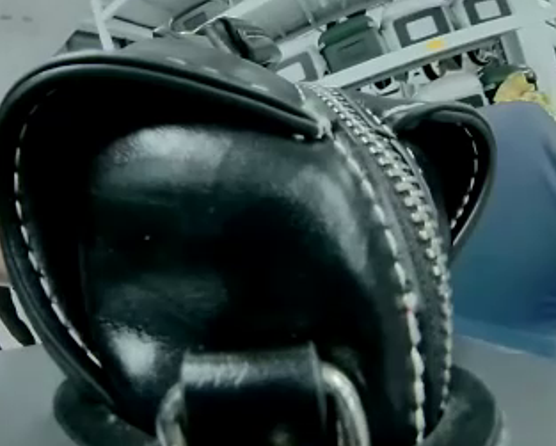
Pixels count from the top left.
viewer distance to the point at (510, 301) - 15.0 in
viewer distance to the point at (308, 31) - 52.9 in
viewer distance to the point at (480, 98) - 32.9 in
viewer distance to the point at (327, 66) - 42.2 in
